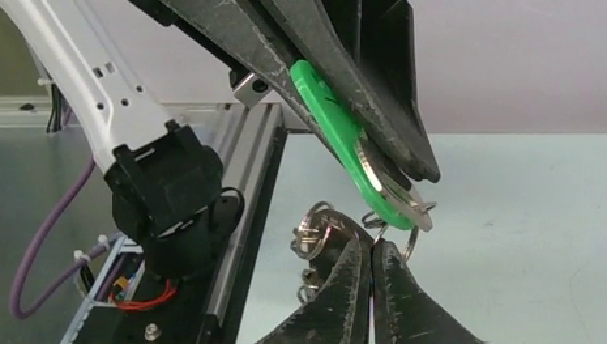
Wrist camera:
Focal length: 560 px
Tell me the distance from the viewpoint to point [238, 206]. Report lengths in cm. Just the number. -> 60.1
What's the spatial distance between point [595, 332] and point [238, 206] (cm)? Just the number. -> 36.6
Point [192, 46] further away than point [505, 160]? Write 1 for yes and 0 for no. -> 1
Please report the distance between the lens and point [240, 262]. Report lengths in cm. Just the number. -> 57.4
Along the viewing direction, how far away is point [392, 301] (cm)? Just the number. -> 9.7
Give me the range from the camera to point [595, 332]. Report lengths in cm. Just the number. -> 45.2
